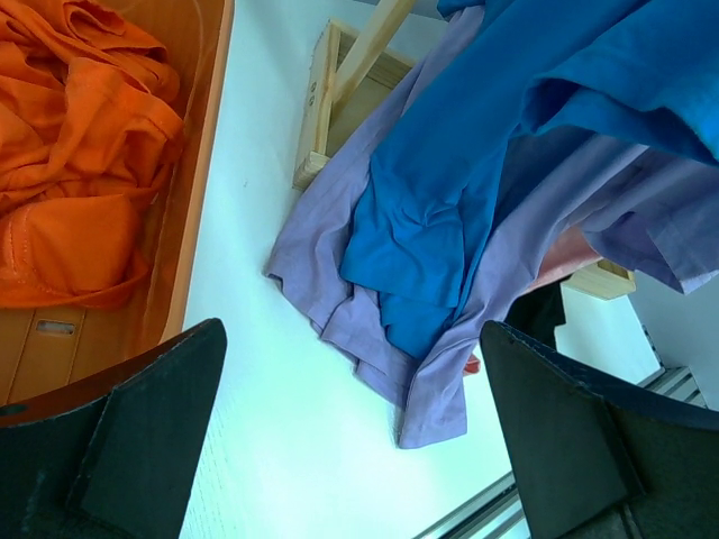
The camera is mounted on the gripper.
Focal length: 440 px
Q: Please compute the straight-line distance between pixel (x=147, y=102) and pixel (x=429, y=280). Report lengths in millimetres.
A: ~307 mm
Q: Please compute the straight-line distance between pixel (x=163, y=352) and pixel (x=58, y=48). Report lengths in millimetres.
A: ~306 mm
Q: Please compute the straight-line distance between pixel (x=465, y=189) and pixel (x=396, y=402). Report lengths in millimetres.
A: ~234 mm
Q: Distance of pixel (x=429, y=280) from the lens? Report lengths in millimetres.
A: ~472 mm
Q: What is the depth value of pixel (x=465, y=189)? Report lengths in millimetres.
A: ~449 mm
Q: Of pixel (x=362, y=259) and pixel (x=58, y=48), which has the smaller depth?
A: pixel (x=58, y=48)
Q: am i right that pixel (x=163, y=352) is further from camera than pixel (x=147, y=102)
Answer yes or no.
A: no
